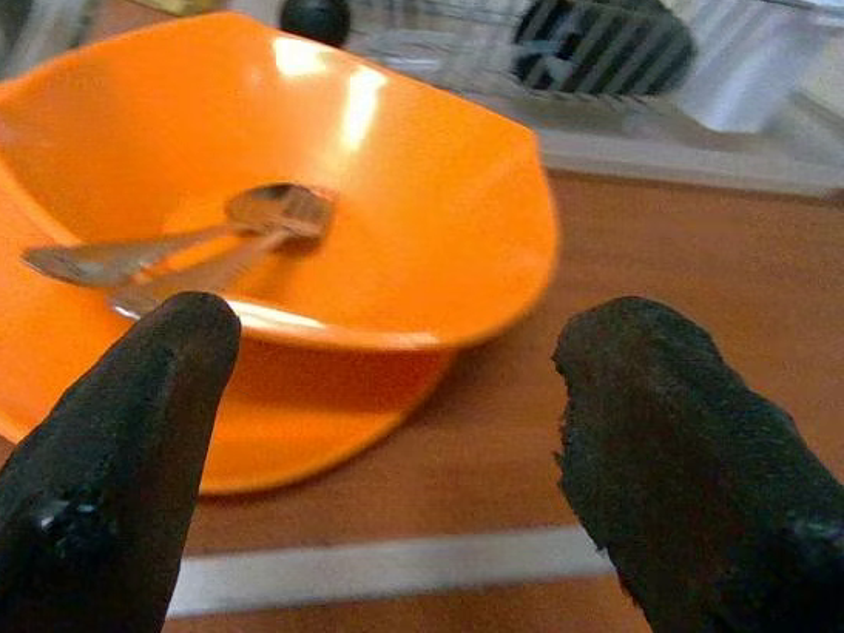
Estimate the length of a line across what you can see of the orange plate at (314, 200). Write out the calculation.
Physical size ≈ 18.5 cm
Endpoints: (14, 81), (542, 291)
Size in pixels = √((542 - 14)² + (291 - 81)²) = 568 px
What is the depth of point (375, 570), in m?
0.172
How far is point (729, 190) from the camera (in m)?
0.431
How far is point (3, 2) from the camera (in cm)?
45.5
